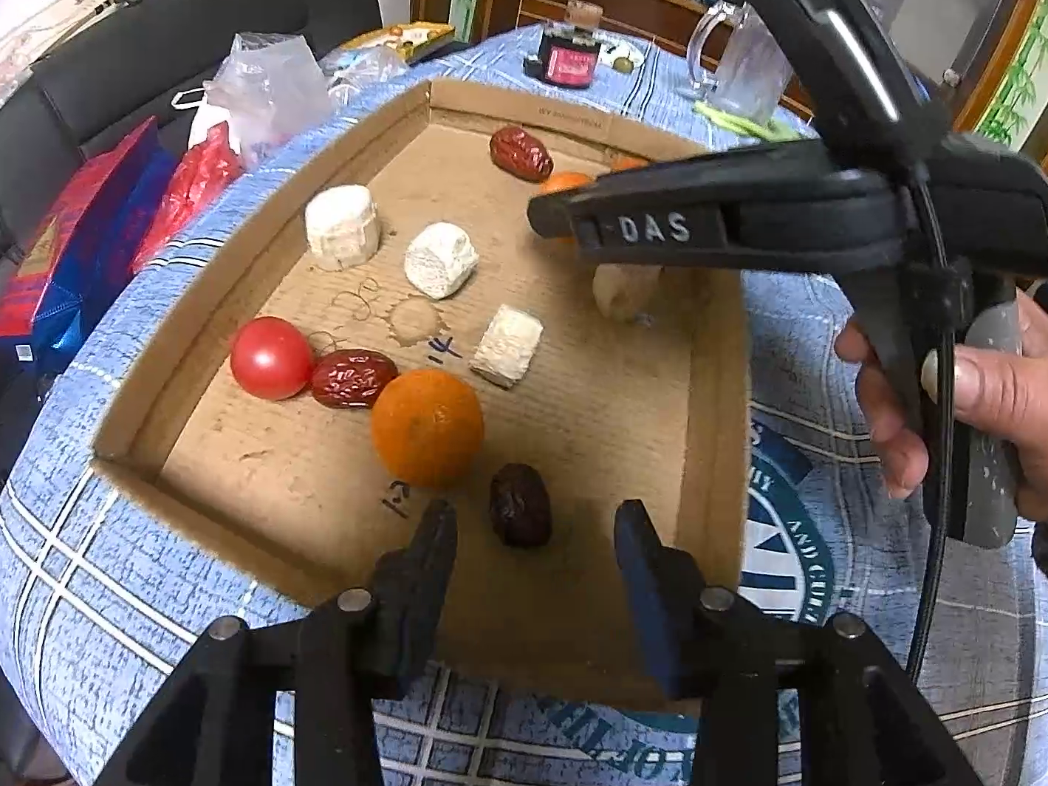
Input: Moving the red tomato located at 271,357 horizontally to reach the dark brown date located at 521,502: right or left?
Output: right
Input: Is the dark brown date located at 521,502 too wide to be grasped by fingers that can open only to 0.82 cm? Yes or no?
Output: Yes.
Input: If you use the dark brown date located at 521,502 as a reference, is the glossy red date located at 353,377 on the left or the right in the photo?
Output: left
